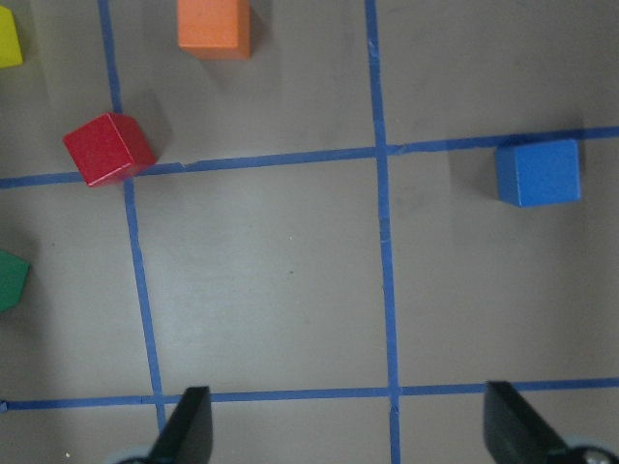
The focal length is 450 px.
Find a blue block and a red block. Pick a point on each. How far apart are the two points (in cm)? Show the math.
Blue block: at (538, 174), depth ≈ 36.4 cm
Red block: at (108, 149), depth ≈ 38.4 cm
Difference across the image ≈ 35.8 cm
Depth difference = 38.4 − 36.4 = 2.0 cm
Total distance = √(difference across the image² + depth difference²) = √(35.8² + 2.0²) = 35.9 cm
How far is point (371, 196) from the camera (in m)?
0.43
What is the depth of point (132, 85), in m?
0.42
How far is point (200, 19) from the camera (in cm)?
36.3
